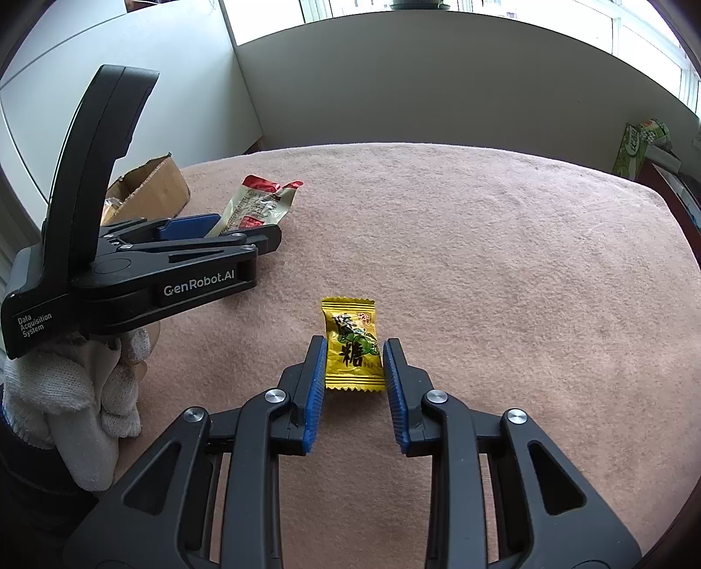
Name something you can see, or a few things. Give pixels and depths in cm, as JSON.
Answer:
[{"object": "pink cloth", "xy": [503, 272], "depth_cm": 15.0}, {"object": "yellow candy", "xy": [352, 350], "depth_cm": 11.5}]

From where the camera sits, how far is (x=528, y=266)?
0.488 ft

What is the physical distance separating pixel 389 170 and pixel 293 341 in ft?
0.58

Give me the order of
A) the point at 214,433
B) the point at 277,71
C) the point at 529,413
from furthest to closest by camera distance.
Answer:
1. the point at 277,71
2. the point at 529,413
3. the point at 214,433

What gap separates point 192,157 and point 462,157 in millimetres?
571

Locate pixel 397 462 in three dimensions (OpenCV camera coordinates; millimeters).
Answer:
(20, 82, 98)

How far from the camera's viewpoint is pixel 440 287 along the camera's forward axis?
5.99 inches

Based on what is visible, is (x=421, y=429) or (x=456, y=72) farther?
(x=456, y=72)

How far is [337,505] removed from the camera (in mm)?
88

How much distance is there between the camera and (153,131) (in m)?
0.38

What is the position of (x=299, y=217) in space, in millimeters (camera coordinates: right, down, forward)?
(-42, -48, 213)

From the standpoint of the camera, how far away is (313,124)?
0.68 metres

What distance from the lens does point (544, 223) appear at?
0.17 m

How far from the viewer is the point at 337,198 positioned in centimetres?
22.1

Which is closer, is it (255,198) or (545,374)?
(545,374)

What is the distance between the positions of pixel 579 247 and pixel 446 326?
0.430 ft

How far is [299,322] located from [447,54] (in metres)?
0.66

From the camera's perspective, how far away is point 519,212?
0.583 feet
